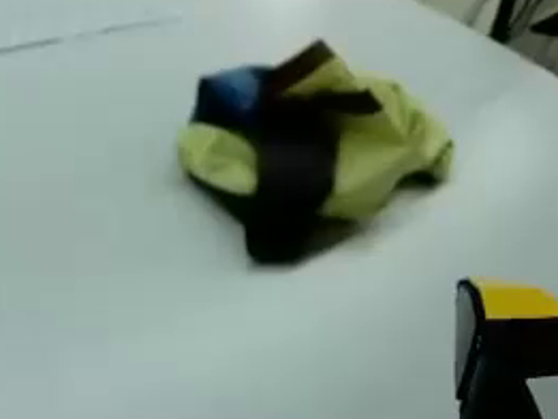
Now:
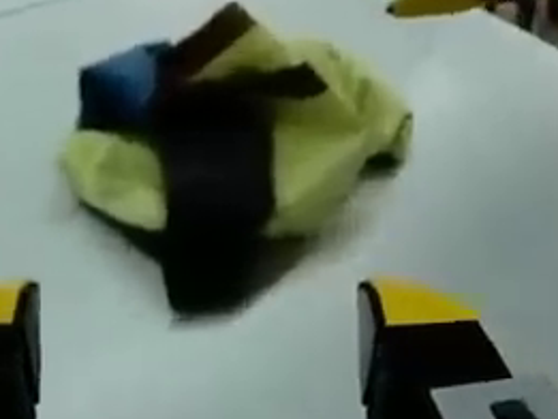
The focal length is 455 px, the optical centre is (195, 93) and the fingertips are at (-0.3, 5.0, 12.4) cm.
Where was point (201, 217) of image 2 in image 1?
[278, 193]
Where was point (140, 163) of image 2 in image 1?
[239, 149]
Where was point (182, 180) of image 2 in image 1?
[269, 164]
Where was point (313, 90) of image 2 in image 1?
[371, 110]
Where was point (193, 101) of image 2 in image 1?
[283, 109]
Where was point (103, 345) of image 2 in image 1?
[194, 278]
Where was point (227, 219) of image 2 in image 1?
[297, 196]
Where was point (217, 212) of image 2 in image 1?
[290, 190]
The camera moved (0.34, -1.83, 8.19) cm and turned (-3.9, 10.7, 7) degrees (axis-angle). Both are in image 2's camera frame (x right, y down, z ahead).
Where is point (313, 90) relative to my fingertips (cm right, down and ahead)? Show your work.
Match in image 1: (371, 110)
Lens distortion: too large to triangulate
Depth ~ 22.2 cm
Right of the camera = (x - centre x) * depth / focal length = (313 - 195) * 22.2 / 455 = 5.8 cm
Down from the camera = (y - centre y) * depth / focal length = (90 - 93) * 22.2 / 455 = -0.1 cm
Offset = (right, down, depth) - fingertips = (5.8, -0.1, 22.2) - (-0.3, 5.0, 12.4) = (6.1, -5.1, 9.8) cm
If I closed now, would that point be between the fingertips? no
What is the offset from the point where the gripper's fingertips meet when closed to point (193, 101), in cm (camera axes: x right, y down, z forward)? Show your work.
Match in image 1: (283, 109)
Lens distortion: small
With the camera's turn undone = (283, 109) rotated by (3.9, -10.7, -7) degrees = (197, 72)
Parallax in y = 72 - 101 = -29 px
Pixels from centre = 72 - 93 = -21 px
Depth = (focal length * move down - pixels from centre * move ahead) / parallax = (455 * (-1.83) - (-21) * 8.19) / (-29) = (-832.65 - (-171.99)) / (-29) = -660.66 / (-29) = 22.8 cm
Right of the camera = (x - centre x) * depth / focal length = (193 - 195) * 22.8 / 455 = -0.1 cm
Down from the camera = (y - centre y) * depth / focal length = (101 - 93) * 22.8 / 455 = 0.4 cm
Offset = (right, down, depth) - fingertips = (-0.1, 0.4, 22.8) - (-0.3, 5.0, 12.4) = (0.2, -4.6, 10.4) cm
If I closed now, would that point be between the fingertips? no
